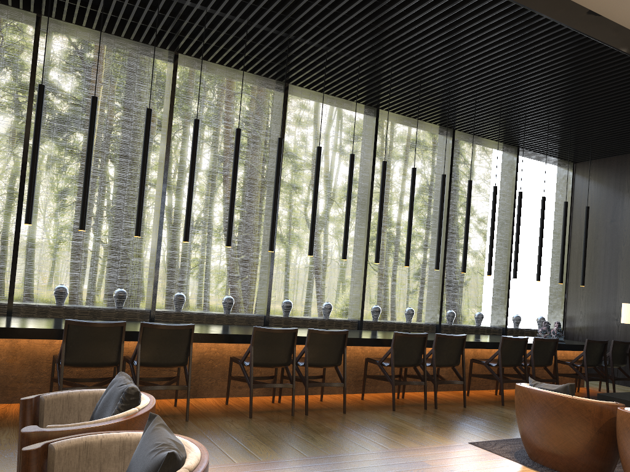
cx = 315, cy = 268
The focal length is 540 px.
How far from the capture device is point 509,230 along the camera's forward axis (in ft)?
31.1

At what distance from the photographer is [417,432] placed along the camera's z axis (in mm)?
4879

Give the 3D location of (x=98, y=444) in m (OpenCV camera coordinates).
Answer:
(-0.85, 0.69, 2.14)

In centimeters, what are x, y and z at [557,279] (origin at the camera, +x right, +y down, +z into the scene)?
(457, 21, 1029)

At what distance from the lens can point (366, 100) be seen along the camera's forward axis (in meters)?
7.73

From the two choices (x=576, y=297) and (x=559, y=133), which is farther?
(x=576, y=297)

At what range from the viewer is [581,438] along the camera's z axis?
3882mm

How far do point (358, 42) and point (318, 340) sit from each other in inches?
130

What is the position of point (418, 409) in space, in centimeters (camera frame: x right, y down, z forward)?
(111, 153, 588)

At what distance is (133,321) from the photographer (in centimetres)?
587

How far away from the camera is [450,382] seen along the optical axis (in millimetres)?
6184

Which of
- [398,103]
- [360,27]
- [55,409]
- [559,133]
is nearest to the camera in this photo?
[55,409]

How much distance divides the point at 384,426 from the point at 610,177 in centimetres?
713

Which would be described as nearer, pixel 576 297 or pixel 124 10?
pixel 124 10

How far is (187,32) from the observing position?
19.9 feet

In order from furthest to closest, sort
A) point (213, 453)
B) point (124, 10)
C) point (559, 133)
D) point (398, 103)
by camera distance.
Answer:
1. point (559, 133)
2. point (398, 103)
3. point (124, 10)
4. point (213, 453)

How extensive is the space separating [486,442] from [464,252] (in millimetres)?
3182

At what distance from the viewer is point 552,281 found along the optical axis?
34.0 ft

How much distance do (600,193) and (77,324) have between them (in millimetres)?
9004

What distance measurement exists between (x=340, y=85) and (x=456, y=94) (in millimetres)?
1561

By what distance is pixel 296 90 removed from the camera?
24.5 ft

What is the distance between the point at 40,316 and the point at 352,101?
4956 mm

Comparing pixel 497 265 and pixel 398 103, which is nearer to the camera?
pixel 398 103
